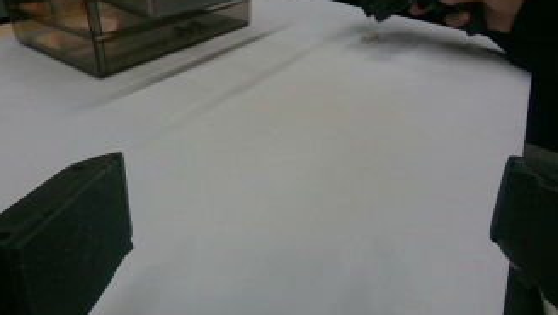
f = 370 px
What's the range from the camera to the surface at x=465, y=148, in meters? About 0.293 meters.
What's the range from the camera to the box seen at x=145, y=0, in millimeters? About 268 millimeters.
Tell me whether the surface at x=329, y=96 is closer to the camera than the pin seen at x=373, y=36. Yes.
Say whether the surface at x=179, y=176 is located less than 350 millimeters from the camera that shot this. Yes.
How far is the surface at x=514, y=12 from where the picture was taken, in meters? About 0.419 meters.
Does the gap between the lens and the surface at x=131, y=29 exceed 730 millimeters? No.
